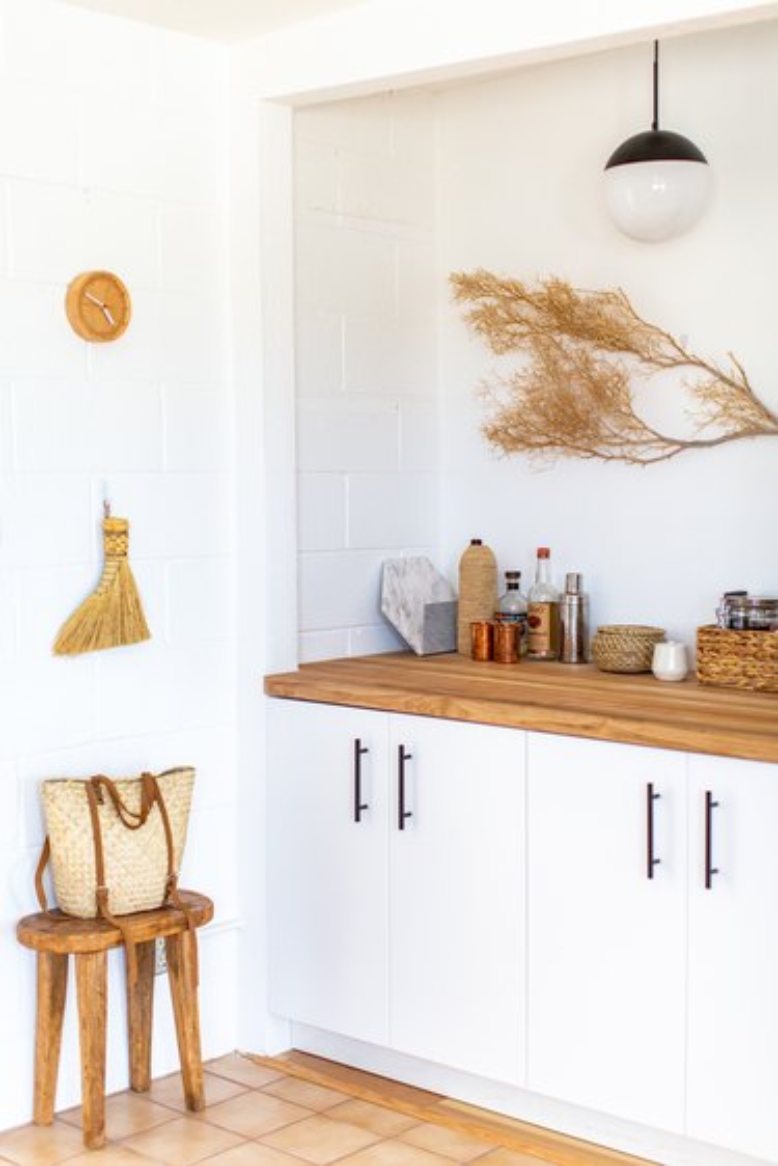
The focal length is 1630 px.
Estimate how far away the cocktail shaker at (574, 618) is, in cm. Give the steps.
Opposite edges: (574, 572), (574, 663)
Real span ≈ 21.4 cm
Span in pixels = 663 − 572 = 91 px
Distance = focal length × real span / span in pixels = 1630 × 21.4 / 91 = 383.3 cm
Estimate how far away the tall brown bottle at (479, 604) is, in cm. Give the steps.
Opposite edges: (470, 542), (470, 655)
Real span ≈ 27.5 cm
Span in pixels = 655 − 542 = 113 px
Distance = focal length × real span / span in pixels = 1630 × 27.5 / 113 = 396.7 cm
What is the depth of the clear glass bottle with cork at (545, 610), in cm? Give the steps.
Opposite edges: (544, 546), (543, 660)
Real span ≈ 26.9 cm
Span in pixels = √((544 − 543)² + (660 − 546)²) = 114 px
Distance = focal length × real span / span in pixels = 1630 × 26.9 / 114 = 384.6 cm
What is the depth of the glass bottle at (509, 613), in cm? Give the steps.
Opposite edges: (519, 570), (519, 654)
Real span ≈ 20.1 cm
Span in pixels = 654 − 570 = 84 px
Distance = focal length × real span / span in pixels = 1630 × 20.1 / 84 = 390.0 cm
